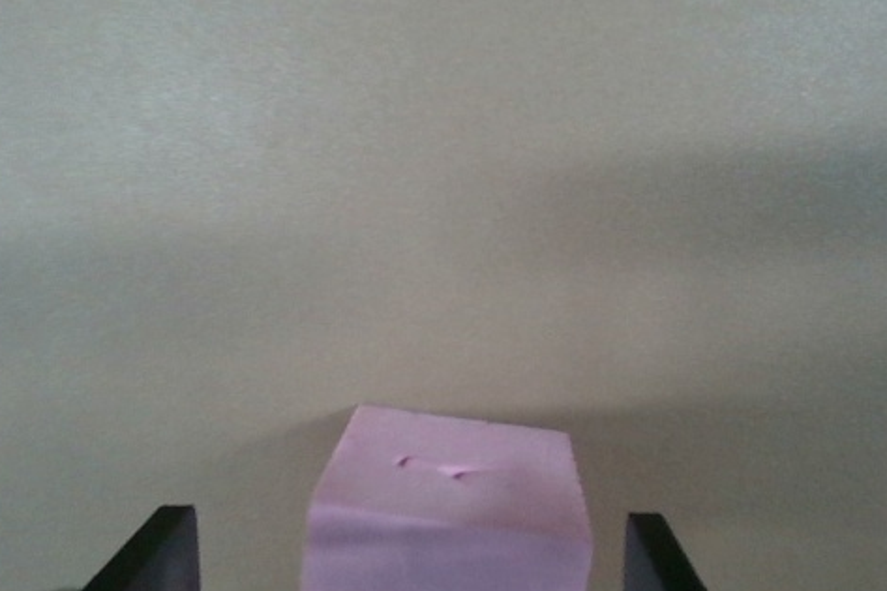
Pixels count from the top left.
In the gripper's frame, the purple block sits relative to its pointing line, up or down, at 1 mm down.
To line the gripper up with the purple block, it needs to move 8 mm to the right.
